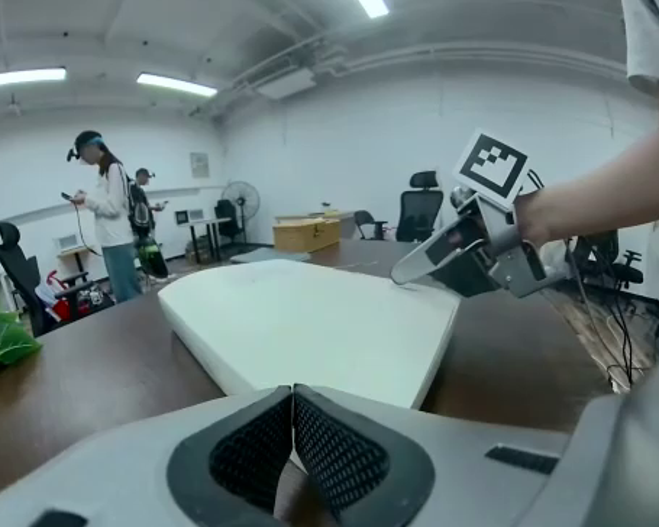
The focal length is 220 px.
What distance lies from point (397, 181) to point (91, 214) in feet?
15.943

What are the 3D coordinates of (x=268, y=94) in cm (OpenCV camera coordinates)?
(-90.0, -286.3, 311.1)

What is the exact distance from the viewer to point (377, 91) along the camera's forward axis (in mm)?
2891

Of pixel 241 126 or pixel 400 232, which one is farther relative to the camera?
pixel 241 126

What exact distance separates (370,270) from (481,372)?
372mm

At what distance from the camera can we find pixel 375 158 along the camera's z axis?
3.205 meters

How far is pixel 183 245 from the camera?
3.889 metres

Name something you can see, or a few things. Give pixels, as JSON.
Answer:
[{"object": "folder", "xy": [309, 320]}]

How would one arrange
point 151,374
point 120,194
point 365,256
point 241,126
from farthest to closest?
1. point 241,126
2. point 120,194
3. point 365,256
4. point 151,374

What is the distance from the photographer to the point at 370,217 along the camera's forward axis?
2968 mm

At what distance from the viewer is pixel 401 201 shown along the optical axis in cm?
253.3

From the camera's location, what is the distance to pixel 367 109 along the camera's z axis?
3025mm

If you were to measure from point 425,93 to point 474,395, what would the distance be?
3.744 m

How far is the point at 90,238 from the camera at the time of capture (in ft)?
7.441

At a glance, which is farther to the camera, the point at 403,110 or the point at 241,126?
the point at 241,126

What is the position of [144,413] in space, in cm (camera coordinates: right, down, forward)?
(-16.0, 13.5, 12.6)

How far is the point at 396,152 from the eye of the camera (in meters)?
3.063

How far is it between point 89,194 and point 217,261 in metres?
2.722
